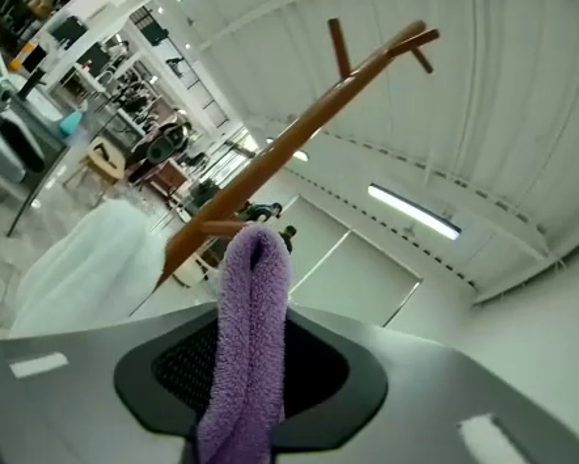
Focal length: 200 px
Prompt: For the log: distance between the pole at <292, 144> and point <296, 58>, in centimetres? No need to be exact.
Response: 251cm

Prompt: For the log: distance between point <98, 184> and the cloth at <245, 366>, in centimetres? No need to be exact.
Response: 301cm

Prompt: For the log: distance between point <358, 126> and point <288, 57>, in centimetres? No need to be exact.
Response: 121cm

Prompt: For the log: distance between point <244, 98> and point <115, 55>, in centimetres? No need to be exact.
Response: 284cm

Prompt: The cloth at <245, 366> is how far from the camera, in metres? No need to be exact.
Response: 0.07m

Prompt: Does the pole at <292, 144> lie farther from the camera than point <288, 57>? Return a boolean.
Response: False

